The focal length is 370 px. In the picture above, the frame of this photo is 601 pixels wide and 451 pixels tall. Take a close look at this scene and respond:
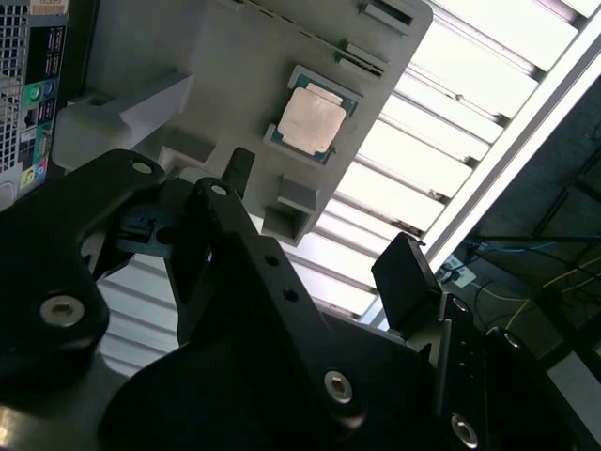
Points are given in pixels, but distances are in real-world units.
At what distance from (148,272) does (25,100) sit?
194 millimetres

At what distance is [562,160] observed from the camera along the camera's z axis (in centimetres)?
116.0

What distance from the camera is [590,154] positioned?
3.772ft

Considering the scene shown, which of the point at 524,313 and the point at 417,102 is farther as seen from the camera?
the point at 524,313

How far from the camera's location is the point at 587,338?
1.184m

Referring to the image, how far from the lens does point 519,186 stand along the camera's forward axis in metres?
1.202

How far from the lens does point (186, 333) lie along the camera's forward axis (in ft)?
0.315

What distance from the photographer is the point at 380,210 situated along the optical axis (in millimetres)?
344

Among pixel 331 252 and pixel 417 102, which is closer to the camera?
pixel 417 102

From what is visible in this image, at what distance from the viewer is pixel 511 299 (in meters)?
1.436

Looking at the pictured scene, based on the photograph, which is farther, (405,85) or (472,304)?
(472,304)

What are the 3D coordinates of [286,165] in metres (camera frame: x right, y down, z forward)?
(-0.010, -0.049, 0.316)

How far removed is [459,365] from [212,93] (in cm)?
26.5

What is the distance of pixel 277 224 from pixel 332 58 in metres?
0.138

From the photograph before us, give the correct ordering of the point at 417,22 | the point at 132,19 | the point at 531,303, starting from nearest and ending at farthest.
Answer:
the point at 417,22 < the point at 132,19 < the point at 531,303

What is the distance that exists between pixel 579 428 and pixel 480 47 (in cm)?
26.9

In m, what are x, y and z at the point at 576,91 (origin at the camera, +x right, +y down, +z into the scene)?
(0.216, -0.103, 0.286)

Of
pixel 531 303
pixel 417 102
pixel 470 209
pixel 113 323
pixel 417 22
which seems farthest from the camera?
pixel 531 303

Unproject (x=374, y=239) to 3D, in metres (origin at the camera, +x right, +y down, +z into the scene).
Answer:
(0.073, 0.015, 0.359)

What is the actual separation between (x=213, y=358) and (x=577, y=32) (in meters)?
0.339

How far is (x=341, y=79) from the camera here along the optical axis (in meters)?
0.280

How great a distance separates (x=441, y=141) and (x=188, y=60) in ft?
0.696

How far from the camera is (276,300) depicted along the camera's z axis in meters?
0.073
